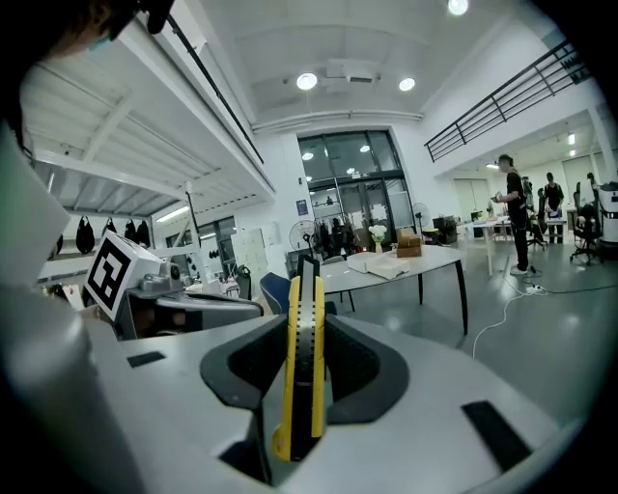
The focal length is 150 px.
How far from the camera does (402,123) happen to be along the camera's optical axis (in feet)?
13.127

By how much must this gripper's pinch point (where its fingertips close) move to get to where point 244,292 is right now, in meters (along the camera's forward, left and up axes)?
(1.755, 0.875, -0.612)

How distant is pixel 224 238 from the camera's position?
4587 mm

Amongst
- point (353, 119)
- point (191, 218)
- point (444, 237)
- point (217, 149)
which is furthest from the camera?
point (353, 119)

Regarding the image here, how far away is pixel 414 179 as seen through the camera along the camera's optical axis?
4124 mm

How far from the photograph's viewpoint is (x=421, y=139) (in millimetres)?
4000

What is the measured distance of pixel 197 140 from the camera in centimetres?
116.8

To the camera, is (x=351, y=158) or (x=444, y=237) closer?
(x=444, y=237)

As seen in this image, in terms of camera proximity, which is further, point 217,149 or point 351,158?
point 351,158

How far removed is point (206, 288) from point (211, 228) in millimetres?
4487

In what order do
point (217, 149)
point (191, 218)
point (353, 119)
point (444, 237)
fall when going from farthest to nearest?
point (353, 119), point (444, 237), point (217, 149), point (191, 218)

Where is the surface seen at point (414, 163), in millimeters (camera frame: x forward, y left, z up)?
(4089, -3741, 2874)

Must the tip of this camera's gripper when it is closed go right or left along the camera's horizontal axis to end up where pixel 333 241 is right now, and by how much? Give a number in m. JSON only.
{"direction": "right", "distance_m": 0.629}

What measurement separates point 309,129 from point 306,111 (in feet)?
2.318

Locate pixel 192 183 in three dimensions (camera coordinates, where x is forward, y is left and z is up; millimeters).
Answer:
(2278, 2266, 1190)

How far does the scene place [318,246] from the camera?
416.9cm

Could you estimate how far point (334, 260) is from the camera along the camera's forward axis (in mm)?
1486

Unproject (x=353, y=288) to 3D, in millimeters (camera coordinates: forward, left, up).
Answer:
(757, -245, -236)

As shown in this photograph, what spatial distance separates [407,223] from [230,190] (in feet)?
18.682

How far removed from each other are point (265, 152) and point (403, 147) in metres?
4.788

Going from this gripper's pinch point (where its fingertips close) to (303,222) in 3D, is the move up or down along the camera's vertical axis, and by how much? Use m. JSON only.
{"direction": "up", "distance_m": 0.696}

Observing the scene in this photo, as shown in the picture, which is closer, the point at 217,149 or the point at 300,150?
the point at 217,149

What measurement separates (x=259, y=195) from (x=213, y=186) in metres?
1.210

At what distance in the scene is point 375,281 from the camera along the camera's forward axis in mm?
761

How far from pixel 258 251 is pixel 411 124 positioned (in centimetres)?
723.3

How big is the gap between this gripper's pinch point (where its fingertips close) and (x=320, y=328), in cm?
2.0

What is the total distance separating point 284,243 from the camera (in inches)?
168.14
